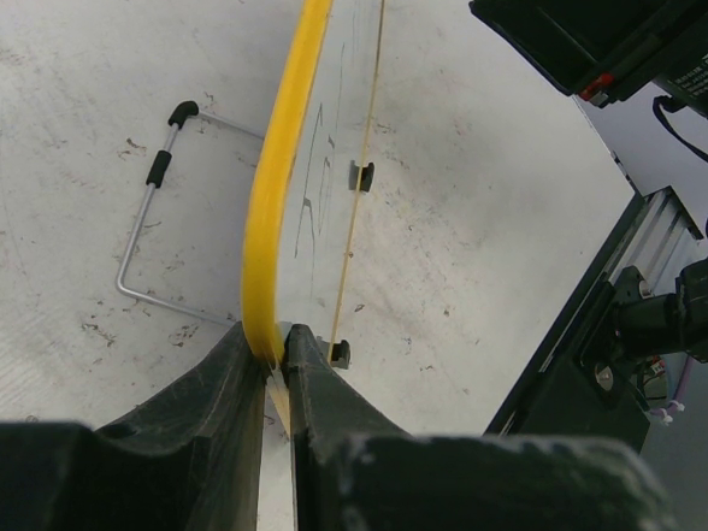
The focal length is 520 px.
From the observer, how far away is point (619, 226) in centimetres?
70.7

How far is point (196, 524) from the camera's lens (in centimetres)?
5.7

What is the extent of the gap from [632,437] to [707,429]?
169 millimetres

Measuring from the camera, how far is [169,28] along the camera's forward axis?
0.391 meters

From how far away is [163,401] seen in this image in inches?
3.34

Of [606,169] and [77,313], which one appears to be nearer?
[77,313]

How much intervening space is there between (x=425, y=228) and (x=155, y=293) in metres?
0.260

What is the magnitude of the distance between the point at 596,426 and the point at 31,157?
556mm

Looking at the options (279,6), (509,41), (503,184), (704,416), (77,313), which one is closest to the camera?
(77,313)

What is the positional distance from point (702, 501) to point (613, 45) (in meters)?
0.557

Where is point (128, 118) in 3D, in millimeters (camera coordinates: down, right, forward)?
(-103, -158, 349)

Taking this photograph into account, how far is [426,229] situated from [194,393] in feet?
1.372

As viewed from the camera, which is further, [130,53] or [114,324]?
[130,53]

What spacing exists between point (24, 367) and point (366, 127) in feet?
1.100

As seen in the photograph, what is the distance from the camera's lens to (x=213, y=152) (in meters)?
0.382

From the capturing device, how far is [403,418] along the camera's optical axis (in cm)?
41.3

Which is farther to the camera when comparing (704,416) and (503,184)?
(704,416)

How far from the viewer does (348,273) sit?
16.67 inches

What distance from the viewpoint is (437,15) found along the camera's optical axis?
2.004 ft

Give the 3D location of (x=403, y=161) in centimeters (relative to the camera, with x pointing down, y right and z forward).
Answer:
(-9.7, 4.5, 50.3)

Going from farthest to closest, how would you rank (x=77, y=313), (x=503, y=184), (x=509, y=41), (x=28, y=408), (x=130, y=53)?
1. (x=503, y=184)
2. (x=130, y=53)
3. (x=509, y=41)
4. (x=77, y=313)
5. (x=28, y=408)

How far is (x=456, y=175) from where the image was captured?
0.543m

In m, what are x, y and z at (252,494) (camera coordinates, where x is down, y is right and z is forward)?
(0.044, -0.020, 0.098)
